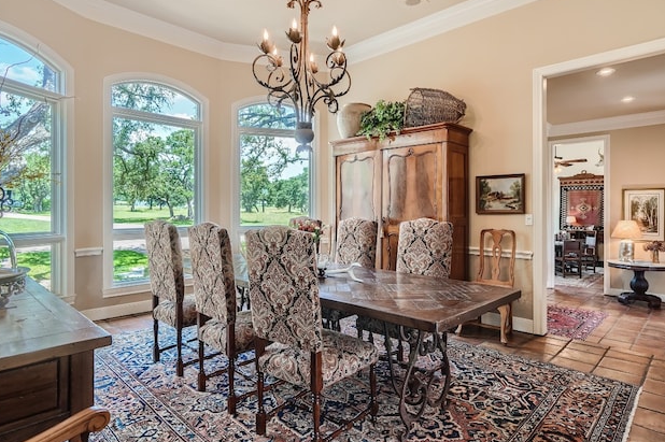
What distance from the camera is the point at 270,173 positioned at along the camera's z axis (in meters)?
5.55

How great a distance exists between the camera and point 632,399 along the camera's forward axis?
254 cm

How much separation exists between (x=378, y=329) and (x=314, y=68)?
2.01 meters

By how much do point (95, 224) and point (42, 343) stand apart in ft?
11.6

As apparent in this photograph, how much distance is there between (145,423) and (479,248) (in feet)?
11.1

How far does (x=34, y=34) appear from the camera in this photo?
3634mm

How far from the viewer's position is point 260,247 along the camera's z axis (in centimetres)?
196

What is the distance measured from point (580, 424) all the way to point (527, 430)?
339 mm

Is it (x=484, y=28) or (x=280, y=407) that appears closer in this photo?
(x=280, y=407)

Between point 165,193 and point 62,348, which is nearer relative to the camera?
point 62,348

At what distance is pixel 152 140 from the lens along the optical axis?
15.3ft

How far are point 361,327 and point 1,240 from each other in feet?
11.0

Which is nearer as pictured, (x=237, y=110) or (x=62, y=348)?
(x=62, y=348)

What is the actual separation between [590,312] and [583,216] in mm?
6052

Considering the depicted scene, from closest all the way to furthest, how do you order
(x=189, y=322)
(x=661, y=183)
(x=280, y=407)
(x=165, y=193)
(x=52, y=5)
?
(x=280, y=407) → (x=189, y=322) → (x=52, y=5) → (x=165, y=193) → (x=661, y=183)

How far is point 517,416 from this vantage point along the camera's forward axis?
7.53 ft

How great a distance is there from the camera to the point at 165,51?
4675 millimetres

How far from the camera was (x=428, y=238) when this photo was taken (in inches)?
120

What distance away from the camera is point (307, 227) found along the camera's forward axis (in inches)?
102

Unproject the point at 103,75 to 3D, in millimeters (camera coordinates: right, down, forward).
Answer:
(-2498, -1586, 4196)

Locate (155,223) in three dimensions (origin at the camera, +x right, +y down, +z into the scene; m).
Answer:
(-1.32, 0.02, 2.86)

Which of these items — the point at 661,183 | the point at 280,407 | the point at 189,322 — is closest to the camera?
the point at 280,407

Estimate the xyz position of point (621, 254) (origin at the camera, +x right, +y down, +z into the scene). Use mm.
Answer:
(4394, 508, 5937)
